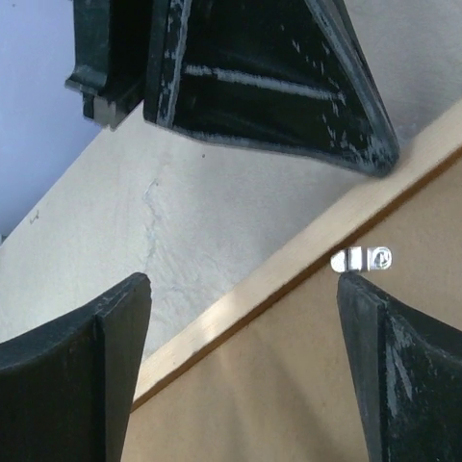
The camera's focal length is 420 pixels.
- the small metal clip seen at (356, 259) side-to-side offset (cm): right by 4.3
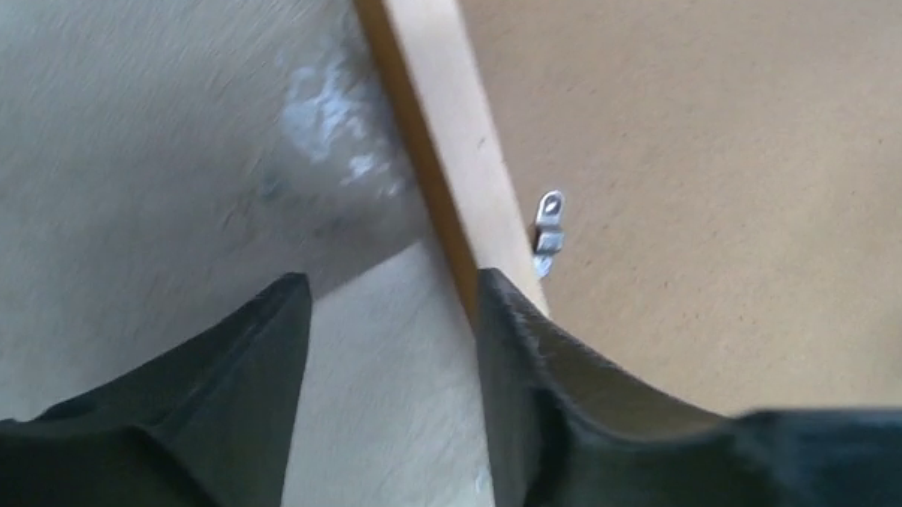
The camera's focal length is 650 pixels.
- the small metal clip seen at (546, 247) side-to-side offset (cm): right by 4.2
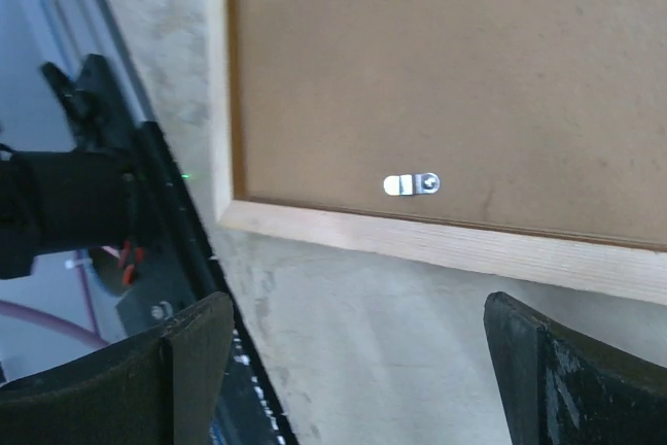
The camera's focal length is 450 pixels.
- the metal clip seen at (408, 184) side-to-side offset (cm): right by 2.0
